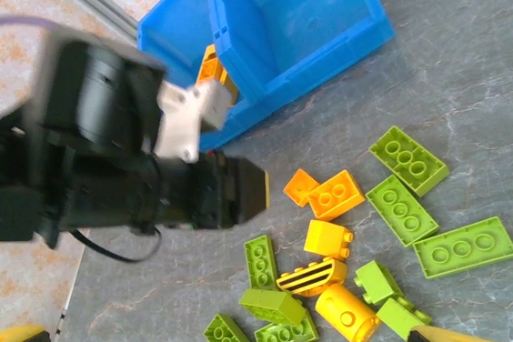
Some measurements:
When the lime green brick at (x=275, y=306) is moved to the lime green lego at (x=420, y=170), is the motion up or down in the image?
up
Which side of the lime green lego at (x=420, y=170) is the lime green brick at (x=275, y=306) on in the image, left or right?
left
I need the orange block at (x=337, y=195) at the lime green lego at (x=420, y=170). Do I move it left or right in the picture?
right
If the orange block at (x=337, y=195) were slid to the lime green brick at (x=275, y=306), which way would it move in the image, down or up?
down
